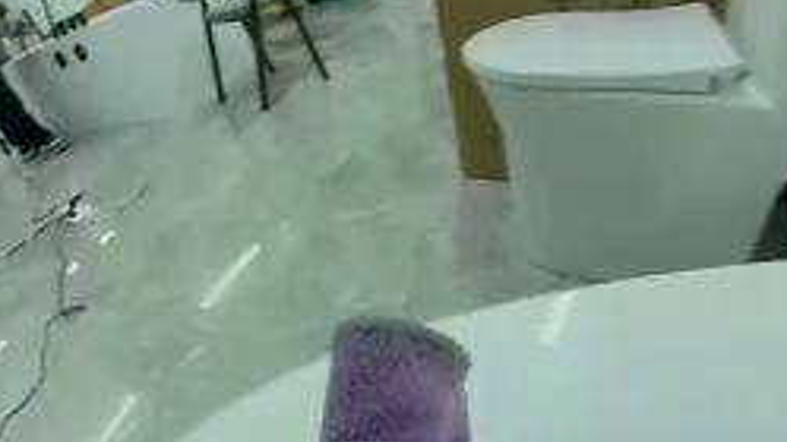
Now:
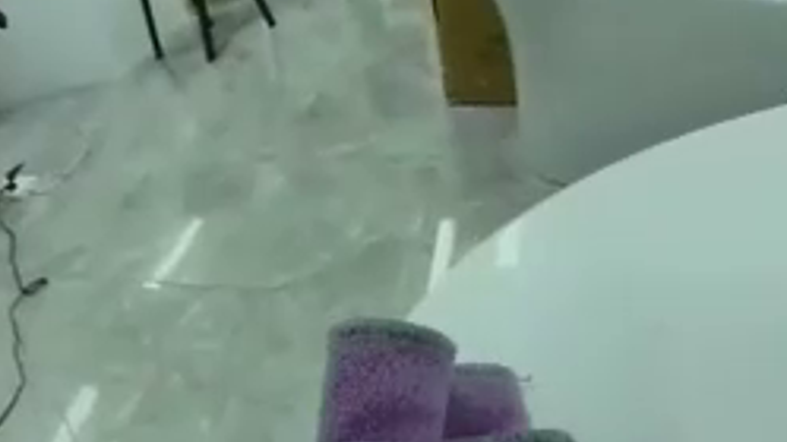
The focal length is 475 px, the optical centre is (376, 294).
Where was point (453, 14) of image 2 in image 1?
[464, 98]
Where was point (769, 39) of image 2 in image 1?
[748, 145]
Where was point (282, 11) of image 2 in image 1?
[338, 65]
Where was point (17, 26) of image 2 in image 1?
[95, 60]
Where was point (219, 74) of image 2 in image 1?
[272, 123]
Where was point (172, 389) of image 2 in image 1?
[165, 421]
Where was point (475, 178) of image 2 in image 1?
[468, 255]
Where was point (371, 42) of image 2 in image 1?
[409, 106]
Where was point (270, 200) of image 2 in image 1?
[282, 259]
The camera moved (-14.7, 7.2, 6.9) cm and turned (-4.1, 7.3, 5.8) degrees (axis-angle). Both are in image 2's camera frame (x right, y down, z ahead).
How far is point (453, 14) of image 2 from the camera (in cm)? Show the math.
Match in image 1: (464, 98)
Lens distortion: too large to triangulate
Estimated depth: about 98.0 cm
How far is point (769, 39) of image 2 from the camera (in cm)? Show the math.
Match in image 1: (748, 145)
Lens distortion: too large to triangulate
Estimated depth: about 52.2 cm
